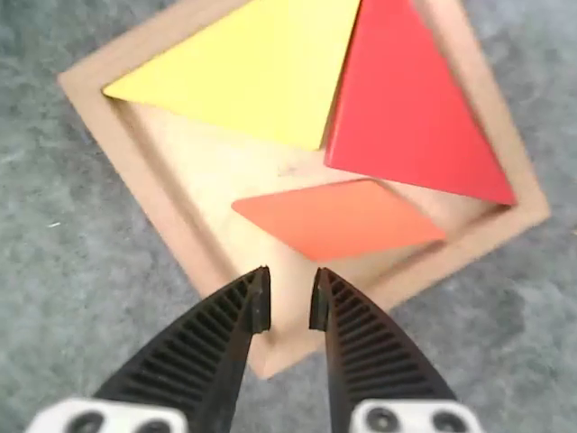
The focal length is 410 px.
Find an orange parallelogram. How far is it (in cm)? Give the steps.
Location: (338, 216)
Opposite edges: (332, 183), (344, 258)
Apparent size = √((344 - 332)² + (258 - 183)²) = 76 px
Real size ≈ 2.8 cm
Distance = focal length · real size / apparent size = 410 · 2.8 / 76 = 15.1 cm
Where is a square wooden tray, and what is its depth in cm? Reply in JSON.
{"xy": [135, 154], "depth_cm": 13.0}
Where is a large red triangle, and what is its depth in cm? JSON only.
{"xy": [405, 107], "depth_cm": 13.3}
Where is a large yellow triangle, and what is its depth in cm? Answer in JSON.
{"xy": [261, 68], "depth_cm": 12.7}
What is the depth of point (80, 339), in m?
0.151
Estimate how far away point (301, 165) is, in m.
0.142
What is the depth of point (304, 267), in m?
0.150
